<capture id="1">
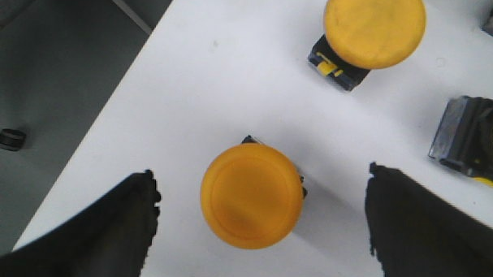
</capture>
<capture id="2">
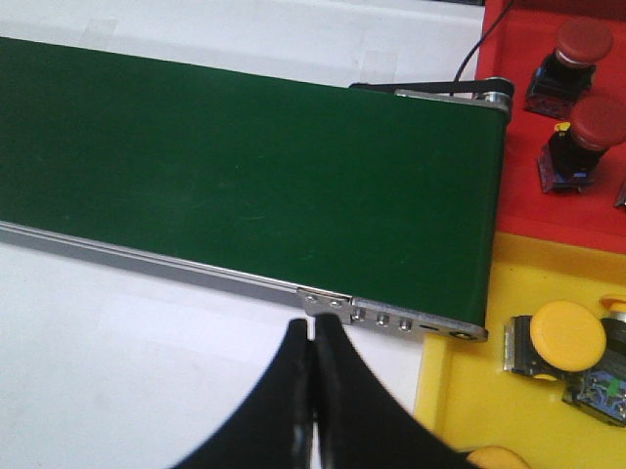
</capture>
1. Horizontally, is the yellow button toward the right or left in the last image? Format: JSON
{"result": "right"}
